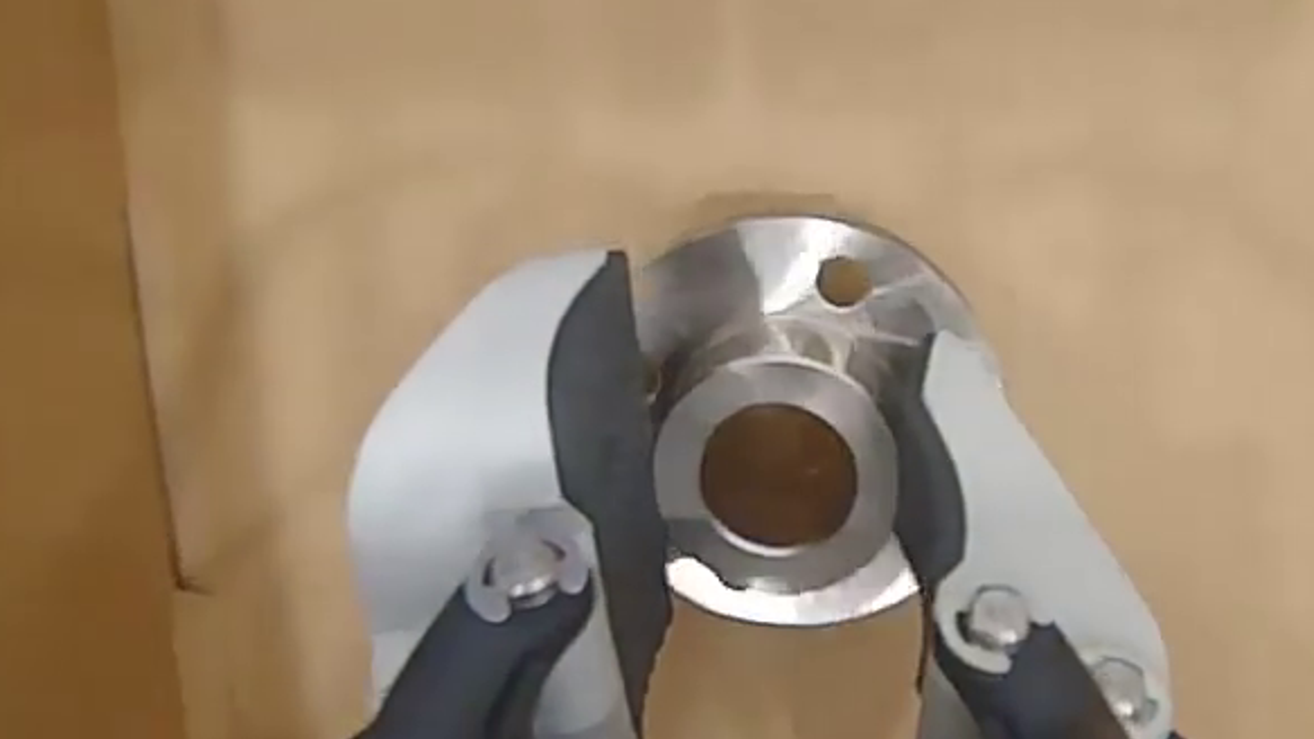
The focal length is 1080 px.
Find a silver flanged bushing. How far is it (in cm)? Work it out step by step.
Pixel: (774, 330)
Opposite edges: (795, 216), (837, 622)
Apparent span = sqrt((837 - 795)**2 + (622 - 216)**2) = 408 px
Real span ~ 5.2 cm
Distance from the camera = focal length * real span / apparent span = 1080 * 5.2 / 408 = 13.8 cm
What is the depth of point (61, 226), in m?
0.13
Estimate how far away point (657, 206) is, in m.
0.16
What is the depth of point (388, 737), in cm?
8.2
